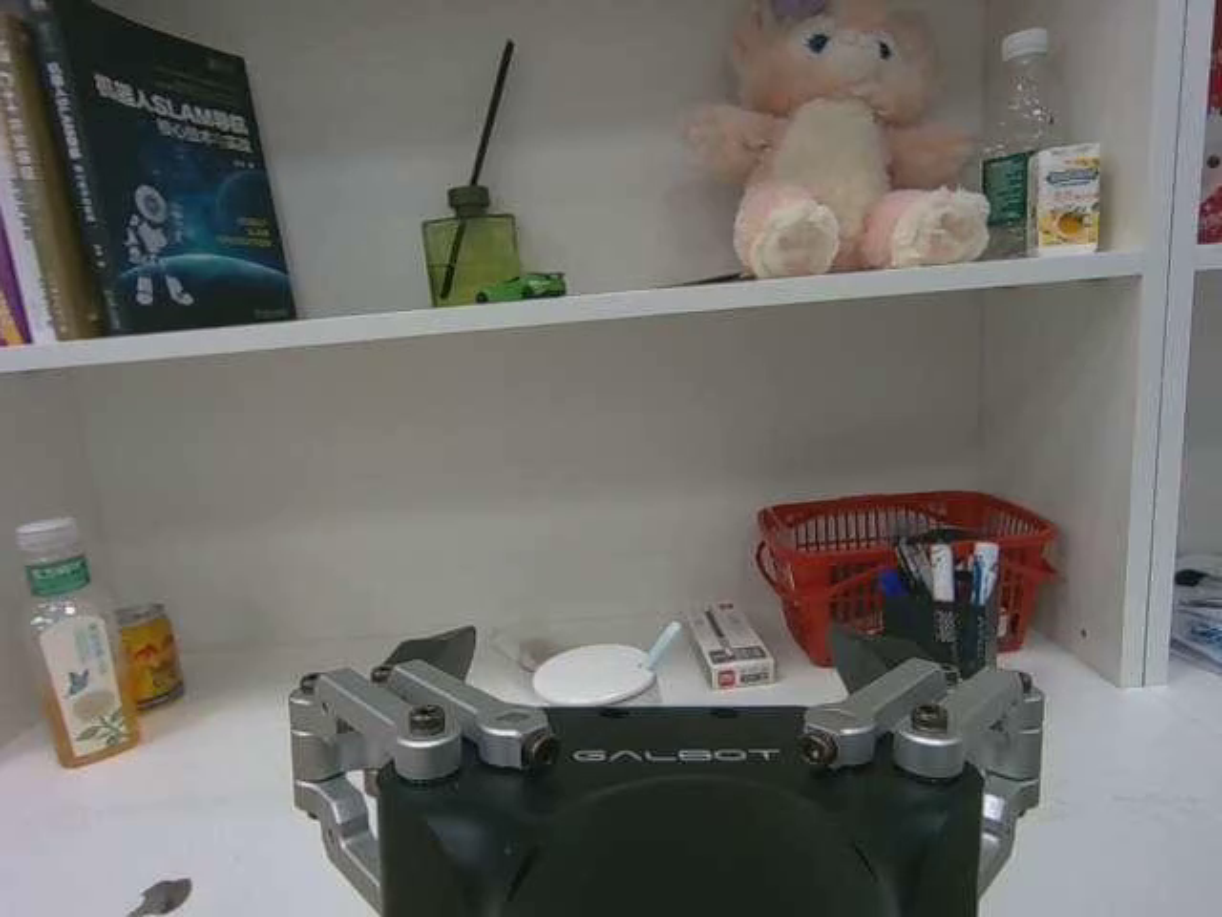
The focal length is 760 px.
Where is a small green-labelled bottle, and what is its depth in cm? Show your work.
Pixel: (478, 237)
Endpoints: (426, 250), (515, 238)
Size in the image = √((515 − 426)² + (250 − 238)²) = 90 px
Actual size ≈ 8.7 cm
Distance = focal length × actual size ÷ size in the image = 760 × 8.7 ÷ 90 = 73.5 cm
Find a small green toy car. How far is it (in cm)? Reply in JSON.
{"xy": [531, 285], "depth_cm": 58.5}
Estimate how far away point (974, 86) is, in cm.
72.7
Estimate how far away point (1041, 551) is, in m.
0.66
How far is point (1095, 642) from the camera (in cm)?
63.3
